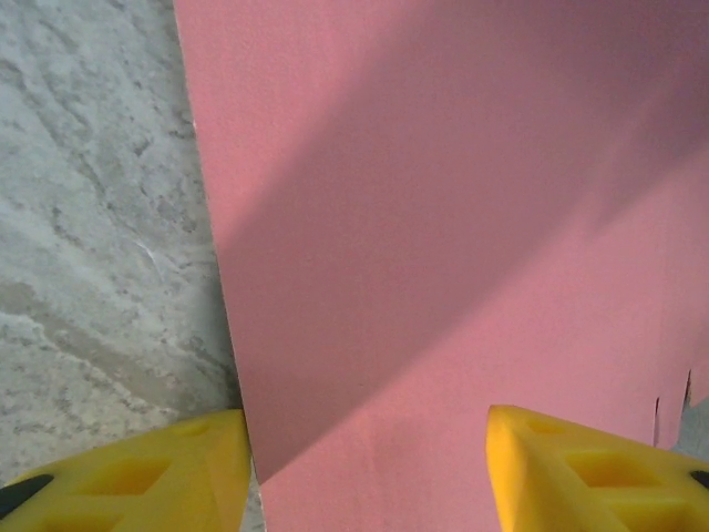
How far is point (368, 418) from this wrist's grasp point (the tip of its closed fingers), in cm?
1.1

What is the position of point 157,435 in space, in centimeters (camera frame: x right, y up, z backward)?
(-3.6, -3.0, -7.7)

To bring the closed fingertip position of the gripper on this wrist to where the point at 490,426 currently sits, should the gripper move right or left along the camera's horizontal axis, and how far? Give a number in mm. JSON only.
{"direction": "right", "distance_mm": 26}

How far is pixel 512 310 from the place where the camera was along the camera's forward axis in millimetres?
123

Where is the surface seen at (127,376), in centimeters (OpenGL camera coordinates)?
(-4.3, -2.0, -8.0)

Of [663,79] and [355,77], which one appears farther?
[663,79]

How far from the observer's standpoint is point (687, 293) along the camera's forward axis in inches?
7.06

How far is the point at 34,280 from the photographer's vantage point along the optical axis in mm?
70

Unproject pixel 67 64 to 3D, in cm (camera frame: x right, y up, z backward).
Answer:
(-4.6, 3.2, -6.7)

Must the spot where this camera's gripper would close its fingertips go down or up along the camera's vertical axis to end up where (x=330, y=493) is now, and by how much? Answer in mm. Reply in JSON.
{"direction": "down", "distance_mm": 19}

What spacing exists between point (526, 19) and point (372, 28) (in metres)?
0.046

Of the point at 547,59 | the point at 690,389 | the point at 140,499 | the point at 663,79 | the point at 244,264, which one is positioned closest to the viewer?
the point at 140,499

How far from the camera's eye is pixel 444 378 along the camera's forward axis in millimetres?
115

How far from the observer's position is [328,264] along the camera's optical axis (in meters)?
0.092

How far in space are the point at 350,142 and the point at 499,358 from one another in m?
0.075

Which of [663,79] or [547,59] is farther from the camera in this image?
[663,79]

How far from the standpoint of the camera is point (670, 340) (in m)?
0.179

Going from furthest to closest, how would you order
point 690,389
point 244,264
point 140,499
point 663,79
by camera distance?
1. point 690,389
2. point 663,79
3. point 244,264
4. point 140,499

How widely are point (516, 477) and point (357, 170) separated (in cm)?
6.6

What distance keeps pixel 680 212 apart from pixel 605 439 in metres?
0.132

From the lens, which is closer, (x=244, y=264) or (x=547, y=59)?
(x=244, y=264)

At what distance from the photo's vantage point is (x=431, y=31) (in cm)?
9.5

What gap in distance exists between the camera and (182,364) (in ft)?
0.276

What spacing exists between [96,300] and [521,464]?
0.078 meters

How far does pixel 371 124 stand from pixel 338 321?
0.043 meters

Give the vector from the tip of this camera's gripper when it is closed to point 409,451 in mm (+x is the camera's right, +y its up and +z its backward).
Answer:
(12, -13, -20)

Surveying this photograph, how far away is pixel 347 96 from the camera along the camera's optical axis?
8.8 centimetres
